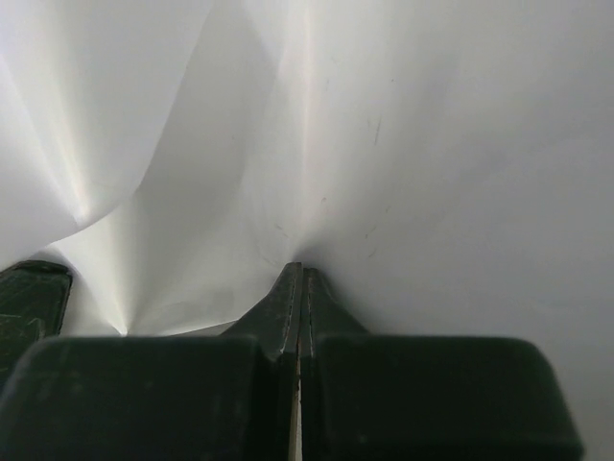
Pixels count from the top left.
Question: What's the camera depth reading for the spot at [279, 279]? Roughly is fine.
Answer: roughly 13 centimeters

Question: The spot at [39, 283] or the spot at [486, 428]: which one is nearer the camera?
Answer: the spot at [486, 428]

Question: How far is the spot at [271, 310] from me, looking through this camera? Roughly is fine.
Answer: roughly 10 centimeters

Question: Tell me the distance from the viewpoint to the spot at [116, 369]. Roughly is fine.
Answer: roughly 3 centimeters

